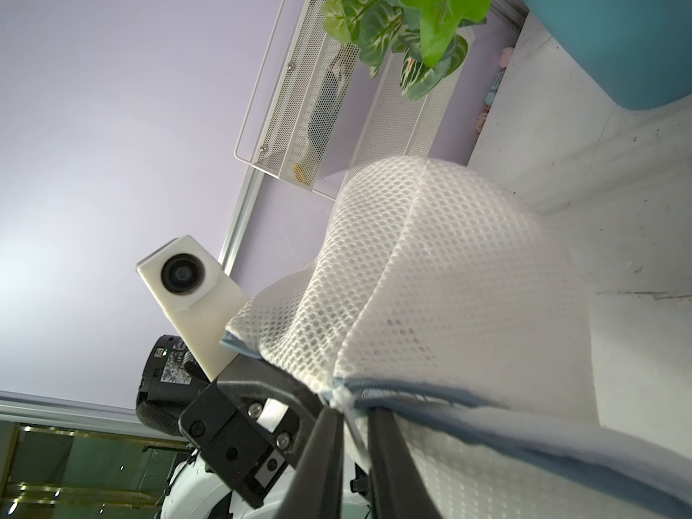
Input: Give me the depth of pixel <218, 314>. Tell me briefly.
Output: Pixel <218, 314> sits about 7.3 in away.
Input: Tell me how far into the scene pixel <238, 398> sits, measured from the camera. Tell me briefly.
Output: It's about 6.2 in away.
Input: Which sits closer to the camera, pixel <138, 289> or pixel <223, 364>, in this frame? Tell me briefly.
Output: Pixel <223, 364> sits closer.
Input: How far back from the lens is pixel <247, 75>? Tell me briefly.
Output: Maybe 20.3 in.
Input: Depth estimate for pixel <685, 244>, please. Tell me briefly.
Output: I'd say 10.7 in.
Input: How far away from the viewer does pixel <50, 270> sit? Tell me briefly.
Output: Looks like 20.7 in.
